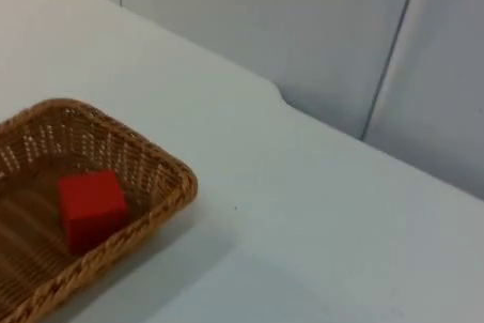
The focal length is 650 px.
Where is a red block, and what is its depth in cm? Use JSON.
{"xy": [95, 213], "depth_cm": 54.2}
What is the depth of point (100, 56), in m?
0.842
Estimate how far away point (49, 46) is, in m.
0.847
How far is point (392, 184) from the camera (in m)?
0.709
